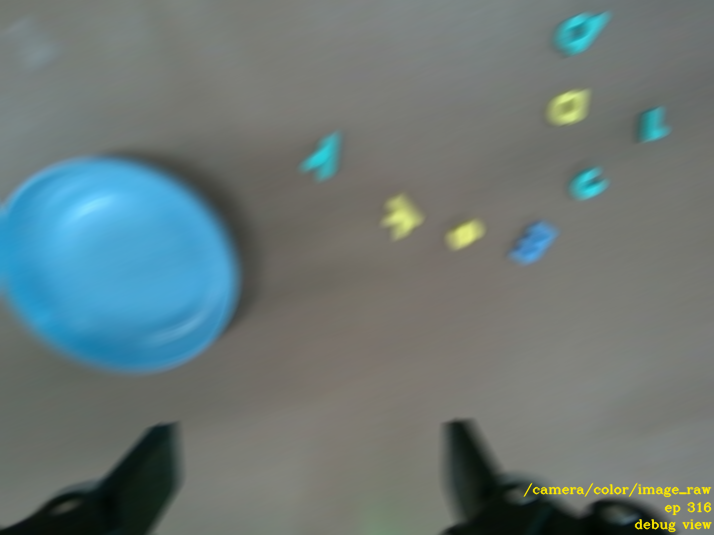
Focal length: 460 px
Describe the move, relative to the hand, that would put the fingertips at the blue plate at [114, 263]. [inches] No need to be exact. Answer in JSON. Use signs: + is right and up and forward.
{"right_in": -8, "up_in": 1, "forward_in": 10}

